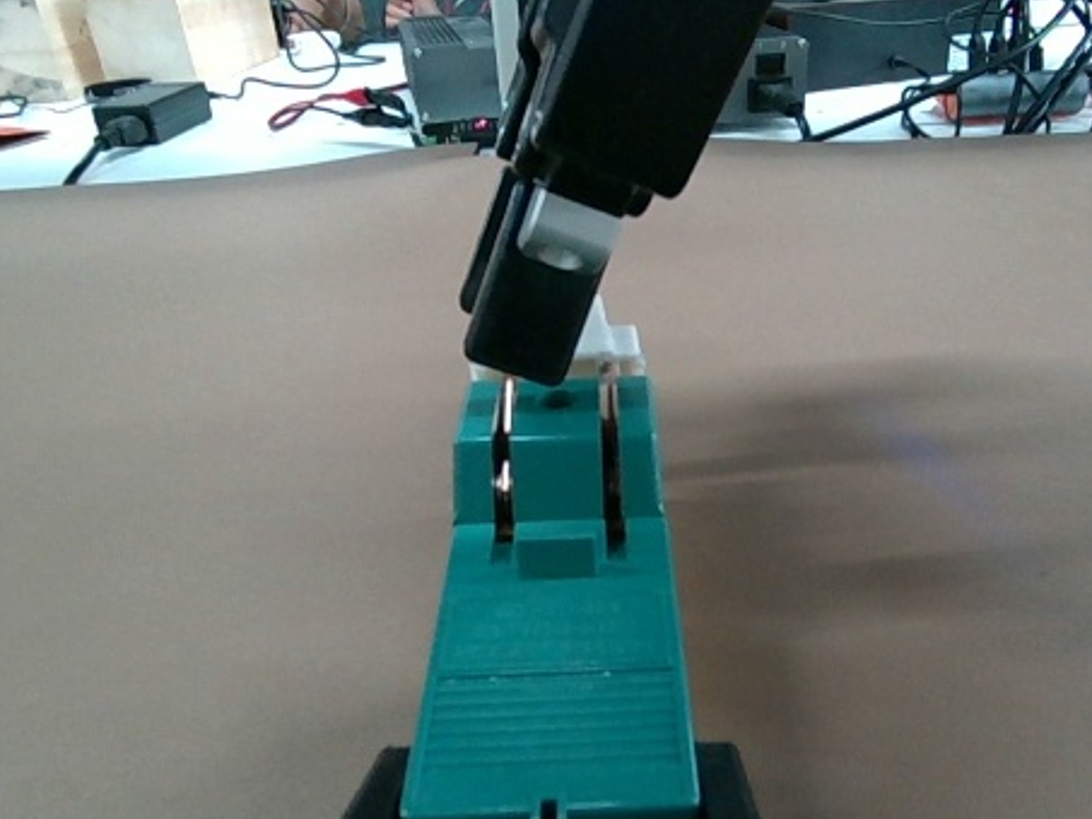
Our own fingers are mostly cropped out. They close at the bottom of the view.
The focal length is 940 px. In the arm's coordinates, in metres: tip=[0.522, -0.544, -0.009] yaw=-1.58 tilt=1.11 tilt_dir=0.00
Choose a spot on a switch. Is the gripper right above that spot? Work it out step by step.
Switch: pixel (558, 687)
Spot straight below the gripper: (561, 797)
Error right in the image: about 0.002 m
Error up in the image: about -0.005 m (measured parallel to the ground, though from here the point appears above the landing spot)
Image right, in the arm's axes = (cos(yaw), sin(yaw)) = (cos(-1.58), sin(-1.58)) = (-0.009, -1.000)
Image up, in the arm's axes = (-sin(yaw), cos(yaw)) = (1.000, -0.009)
Move = error right * image right + error up * image up = 0.002 * (-0.009, -1.000) + (-0.005) * (1.000, -0.009) = (-0.005, -0.002) m
New position = tip + move = (0.522, -0.544) + (-0.005, -0.002) = (0.517, -0.546) m
Length of the move = sqrt((-0.005)^2 + (-0.002)^2) = 0.005 m
Lined up (within 0.02 m)? 0.005 < 0.02, so yes
